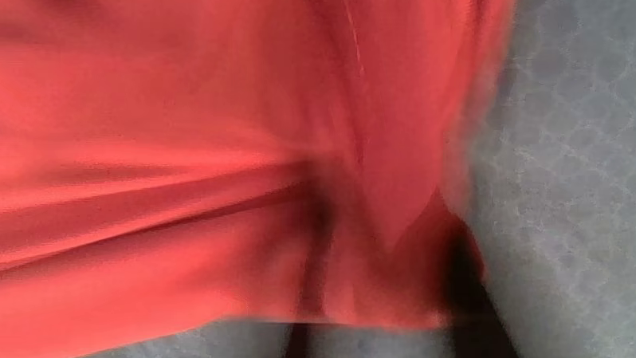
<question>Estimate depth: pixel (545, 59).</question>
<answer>9.7cm.</answer>
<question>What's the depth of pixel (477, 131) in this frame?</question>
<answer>9.3cm.</answer>
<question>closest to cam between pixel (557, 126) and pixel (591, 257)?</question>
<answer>Pixel (557, 126).</answer>
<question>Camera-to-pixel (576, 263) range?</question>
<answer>13.7cm.</answer>
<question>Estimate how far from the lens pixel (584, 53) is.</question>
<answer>9.7cm.</answer>
